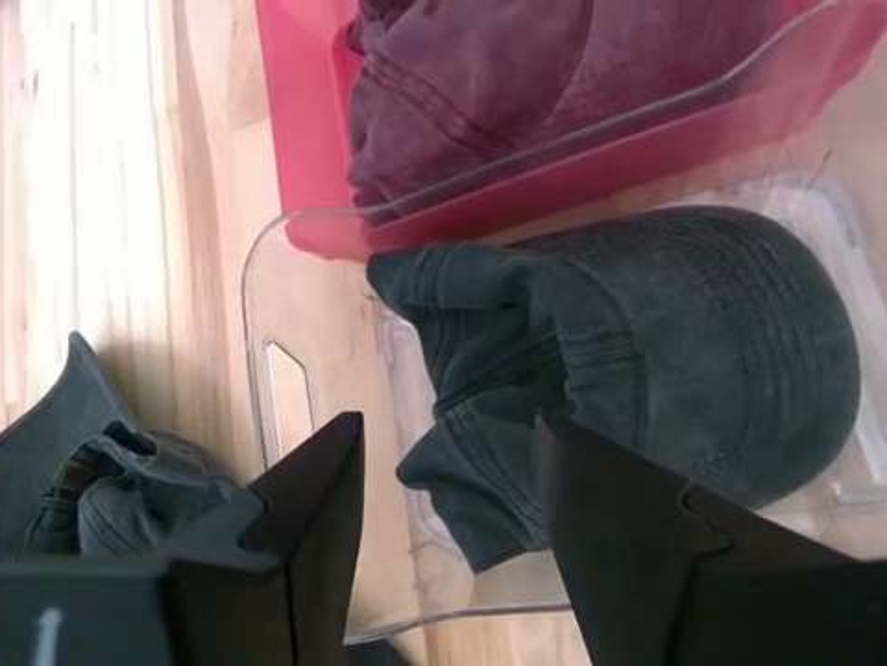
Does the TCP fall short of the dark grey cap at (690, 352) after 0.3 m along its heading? no
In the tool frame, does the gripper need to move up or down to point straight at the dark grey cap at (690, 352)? down
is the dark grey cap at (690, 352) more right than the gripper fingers yes
